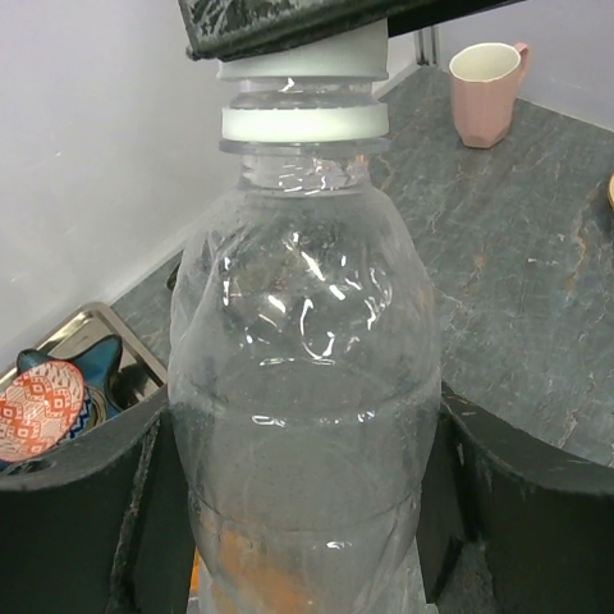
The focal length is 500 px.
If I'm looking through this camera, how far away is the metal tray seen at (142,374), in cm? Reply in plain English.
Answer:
From the lens, the metal tray seen at (142,374) is about 61.3 cm away.
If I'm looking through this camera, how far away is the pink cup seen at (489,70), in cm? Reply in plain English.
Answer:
From the lens, the pink cup seen at (489,70) is about 63.4 cm away.
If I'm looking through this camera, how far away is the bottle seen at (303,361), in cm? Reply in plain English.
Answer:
From the lens, the bottle seen at (303,361) is about 8.4 cm away.
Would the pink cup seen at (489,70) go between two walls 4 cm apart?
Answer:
nope
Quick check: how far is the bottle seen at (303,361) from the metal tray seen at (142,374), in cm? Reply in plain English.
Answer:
The Euclidean distance from the bottle seen at (303,361) to the metal tray seen at (142,374) measures 57.4 cm.
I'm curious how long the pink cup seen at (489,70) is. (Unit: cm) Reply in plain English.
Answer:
In real life, the pink cup seen at (489,70) is about 12.8 cm long.
